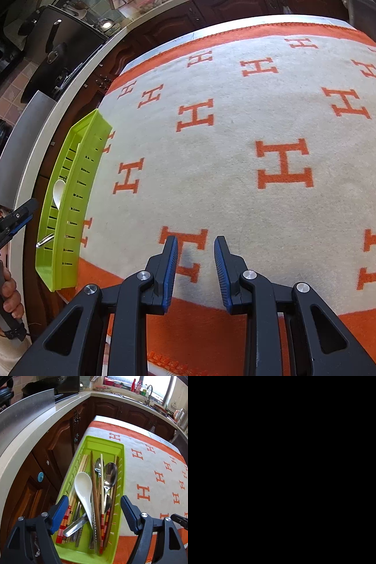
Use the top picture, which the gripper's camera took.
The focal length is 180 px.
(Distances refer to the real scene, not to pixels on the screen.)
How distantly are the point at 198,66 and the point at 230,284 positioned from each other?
29.4 centimetres

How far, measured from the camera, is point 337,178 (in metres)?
0.10

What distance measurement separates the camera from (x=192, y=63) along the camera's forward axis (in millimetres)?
251

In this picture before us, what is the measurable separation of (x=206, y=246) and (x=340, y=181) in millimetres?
122

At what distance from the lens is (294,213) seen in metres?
0.11

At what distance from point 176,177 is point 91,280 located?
0.18 meters

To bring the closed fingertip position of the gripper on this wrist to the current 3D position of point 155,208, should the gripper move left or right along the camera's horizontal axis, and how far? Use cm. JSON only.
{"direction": "left", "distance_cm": 4.0}

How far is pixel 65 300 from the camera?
0.21 metres

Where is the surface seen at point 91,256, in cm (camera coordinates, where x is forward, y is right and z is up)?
(20.3, -13.3, -9.2)

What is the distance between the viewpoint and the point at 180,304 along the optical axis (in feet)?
0.42

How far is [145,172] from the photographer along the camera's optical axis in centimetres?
20.1

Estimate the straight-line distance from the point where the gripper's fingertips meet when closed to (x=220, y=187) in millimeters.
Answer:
55

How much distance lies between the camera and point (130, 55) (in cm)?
64.6

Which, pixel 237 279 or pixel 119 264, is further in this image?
pixel 119 264

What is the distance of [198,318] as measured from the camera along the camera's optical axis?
0.379 feet

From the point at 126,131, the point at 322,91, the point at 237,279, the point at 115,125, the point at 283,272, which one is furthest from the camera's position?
the point at 115,125

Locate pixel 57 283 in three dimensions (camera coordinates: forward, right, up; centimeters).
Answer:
(17.1, -18.8, -12.9)

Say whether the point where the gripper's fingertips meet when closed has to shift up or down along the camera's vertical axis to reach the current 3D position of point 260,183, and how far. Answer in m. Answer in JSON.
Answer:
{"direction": "up", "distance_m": 0.048}

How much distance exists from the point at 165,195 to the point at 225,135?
8.3 cm

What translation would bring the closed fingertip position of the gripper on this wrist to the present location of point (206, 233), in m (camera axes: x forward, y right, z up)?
(0.014, 0.008, 0.007)

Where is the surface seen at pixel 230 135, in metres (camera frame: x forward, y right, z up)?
(0.163, 0.041, 0.051)

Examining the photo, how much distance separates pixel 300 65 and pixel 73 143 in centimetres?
42.4

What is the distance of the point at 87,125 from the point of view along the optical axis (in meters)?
0.30

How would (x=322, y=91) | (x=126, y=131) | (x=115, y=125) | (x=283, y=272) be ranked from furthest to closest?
(x=115, y=125), (x=126, y=131), (x=322, y=91), (x=283, y=272)

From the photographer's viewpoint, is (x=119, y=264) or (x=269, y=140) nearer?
(x=269, y=140)

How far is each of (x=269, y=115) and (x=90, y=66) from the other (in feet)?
2.08

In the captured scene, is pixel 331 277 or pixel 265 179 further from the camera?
pixel 265 179
